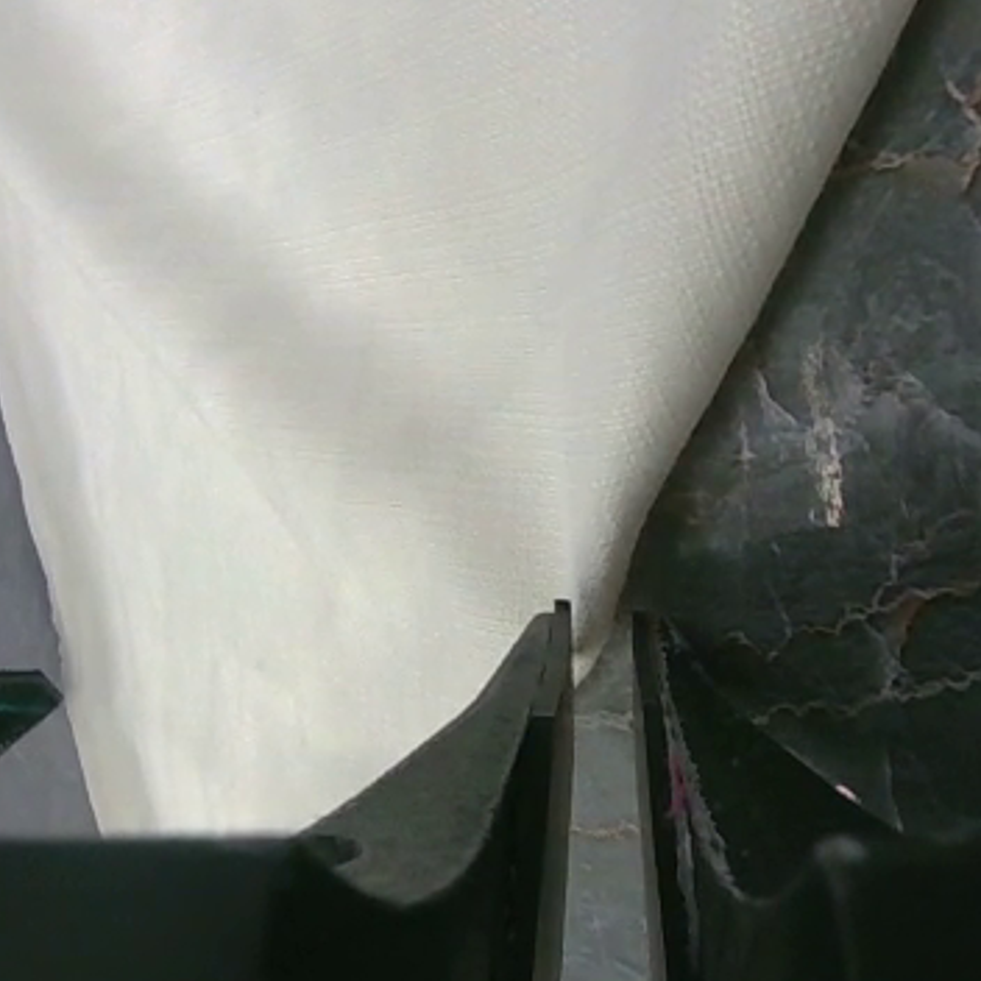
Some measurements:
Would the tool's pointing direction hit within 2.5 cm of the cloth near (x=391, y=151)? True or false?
False.
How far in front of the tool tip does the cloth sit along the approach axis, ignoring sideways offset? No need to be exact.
7 cm.
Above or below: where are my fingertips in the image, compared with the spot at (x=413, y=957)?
Above.
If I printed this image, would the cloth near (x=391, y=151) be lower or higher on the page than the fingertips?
Higher.
